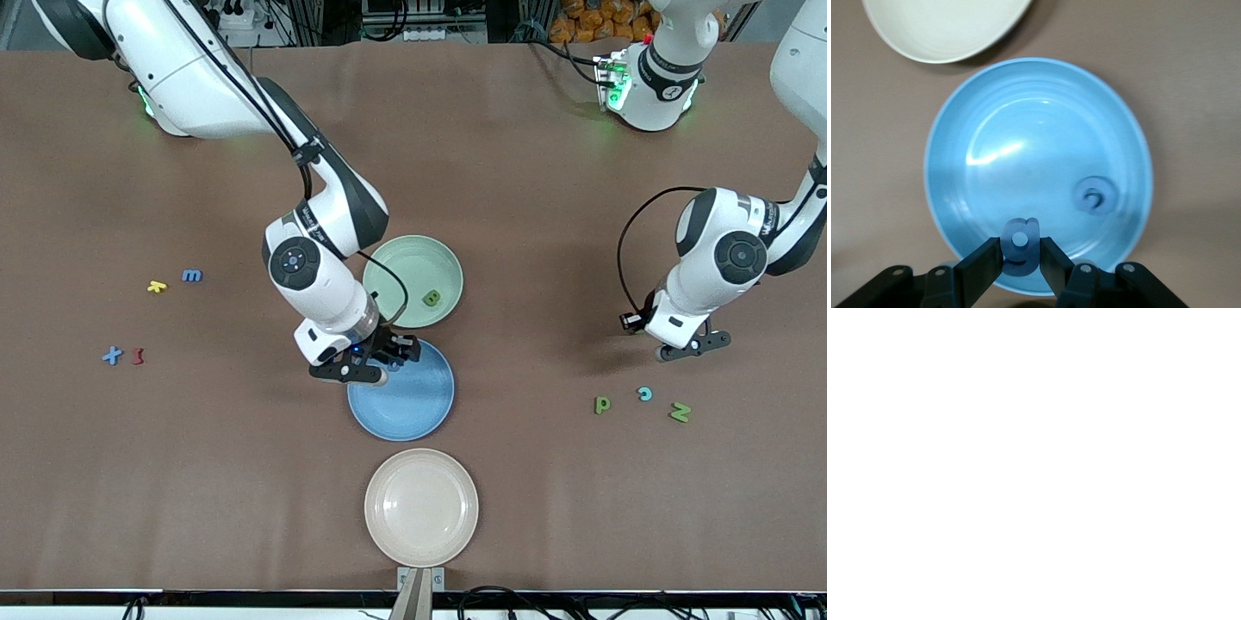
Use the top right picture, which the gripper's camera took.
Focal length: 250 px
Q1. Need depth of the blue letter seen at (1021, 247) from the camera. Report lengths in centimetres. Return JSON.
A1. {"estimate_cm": 14.4}

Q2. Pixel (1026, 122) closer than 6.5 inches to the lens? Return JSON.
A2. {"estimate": false}

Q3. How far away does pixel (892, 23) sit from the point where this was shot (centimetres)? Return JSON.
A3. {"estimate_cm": 25.3}

